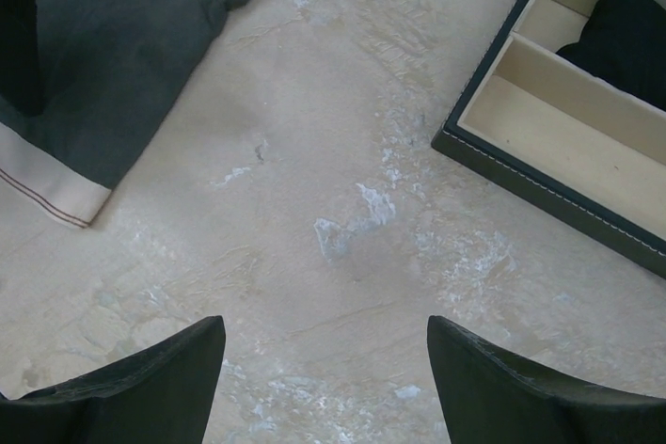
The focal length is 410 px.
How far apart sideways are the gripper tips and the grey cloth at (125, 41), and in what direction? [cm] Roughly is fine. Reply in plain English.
Measured sideways from the fingers, the position of the grey cloth at (125, 41) is 14 centimetres to the left.
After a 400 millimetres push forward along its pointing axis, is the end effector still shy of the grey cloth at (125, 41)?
no
